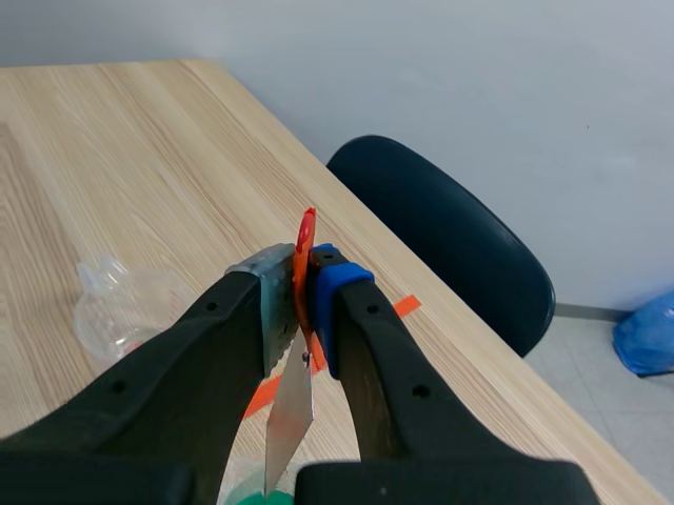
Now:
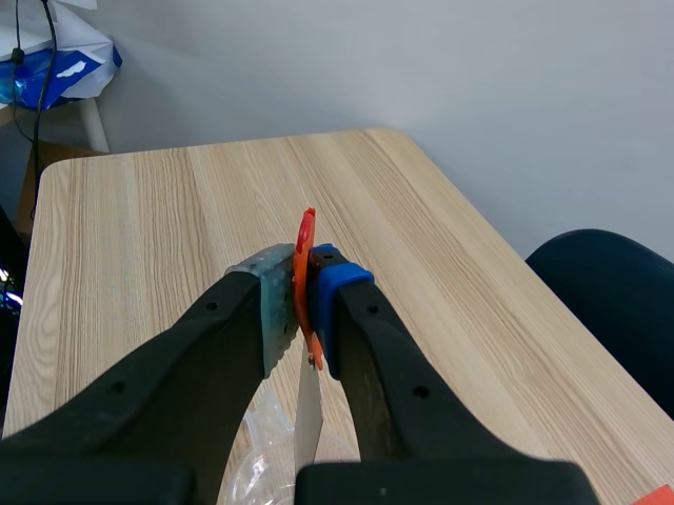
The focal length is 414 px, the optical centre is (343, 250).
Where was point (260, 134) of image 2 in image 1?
[67, 63]
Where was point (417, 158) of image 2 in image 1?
[232, 84]
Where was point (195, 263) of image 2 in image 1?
[13, 180]
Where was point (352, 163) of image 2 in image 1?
[169, 89]
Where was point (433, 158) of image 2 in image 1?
[250, 87]
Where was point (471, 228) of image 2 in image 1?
[281, 141]
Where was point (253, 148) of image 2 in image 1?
[60, 74]
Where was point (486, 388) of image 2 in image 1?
hidden
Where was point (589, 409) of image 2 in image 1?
[368, 257]
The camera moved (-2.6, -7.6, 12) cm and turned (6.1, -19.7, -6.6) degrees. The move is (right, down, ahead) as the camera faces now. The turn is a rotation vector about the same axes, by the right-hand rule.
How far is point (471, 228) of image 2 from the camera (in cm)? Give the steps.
Match in image 1: (281, 141)
Lens distortion: small
With the camera's turn undone = (281, 141) rotated by (-6.1, 19.7, 6.6) degrees = (435, 188)
Shift in y = 188 − 228 = -40 px
Pixels from centre = 188 − 250 = -62 px
Depth = (focal length × move down − pixels from centre × move ahead) / shift = (414 × (-7.6) − (-62) × 12) / (-40) = (-3146.4 − (-744)) / (-40) = -2402.4 / (-40) = 60.1 cm
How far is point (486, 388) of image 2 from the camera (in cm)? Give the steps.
Match in image 1: hidden, so can't triangulate
Estimated depth ≈ 41.7 cm
